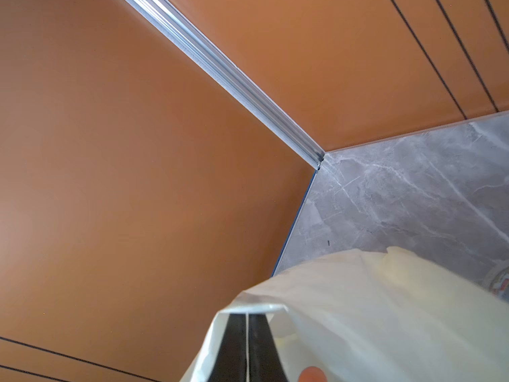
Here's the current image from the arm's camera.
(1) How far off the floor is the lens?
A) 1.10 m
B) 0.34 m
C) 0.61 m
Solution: B
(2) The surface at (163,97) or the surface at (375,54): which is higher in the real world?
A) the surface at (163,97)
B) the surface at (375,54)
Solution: A
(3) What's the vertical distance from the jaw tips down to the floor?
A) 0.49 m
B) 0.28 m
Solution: B
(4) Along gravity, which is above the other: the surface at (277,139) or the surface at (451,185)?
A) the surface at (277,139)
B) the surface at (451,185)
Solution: A
